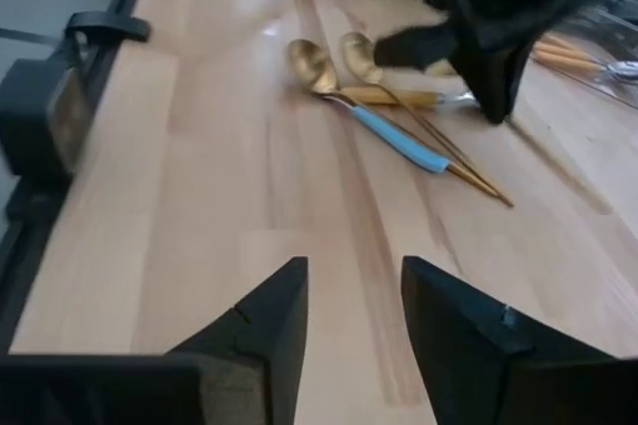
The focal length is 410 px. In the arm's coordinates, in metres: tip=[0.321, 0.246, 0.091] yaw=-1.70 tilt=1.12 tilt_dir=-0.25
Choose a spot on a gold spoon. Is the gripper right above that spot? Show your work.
Gold spoon: at (355, 44)
Going straight down, the gripper lands at: (291, 388)
Gap right in the picture ≈ 0.040 m
Gap up in the picture ≈ 0.284 m
Picture right, in the arm's axes = (cos(yaw), sin(yaw)) = (cos(-1.70), sin(-1.70)) = (-0.129, -0.992)
Picture up, in the arm's axes = (-sin(yaw), cos(yaw)) = (0.992, -0.129)
Move = gap right · picture right + gap up · picture up = 0.040 · (-0.129, -0.992) + 0.284 · (0.992, -0.129) = (0.277, -0.076) m
New position = tip + move = (0.321, 0.246) + (0.277, -0.076) = (0.598, 0.170) m
Length of the move = √(0.277² + (-0.076)²) = 0.287 m
Lined up (within 0.02 m)? 0.287 ≥ 0.02, so no
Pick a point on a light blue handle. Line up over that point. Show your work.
Light blue handle: at (410, 149)
Going straight down, the gripper lands at: (291, 388)
Gap right in the picture ≈ 0.085 m
Gap up in the picture ≈ 0.183 m
Picture right, in the arm's axes = (cos(yaw), sin(yaw)) = (cos(-1.70), sin(-1.70)) = (-0.129, -0.992)
Picture up, in the arm's axes = (-sin(yaw), cos(yaw)) = (0.992, -0.129)
Move = gap right · picture right + gap up · picture up = 0.085 · (-0.129, -0.992) + 0.183 · (0.992, -0.129) = (0.171, -0.108) m
New position = tip + move = (0.321, 0.246) + (0.171, -0.108) = (0.492, 0.138) m
Length of the move = √(0.171² + (-0.108)²) = 0.202 m
Lined up already (within 0.02 m)? 0.202 ≥ 0.02, so no
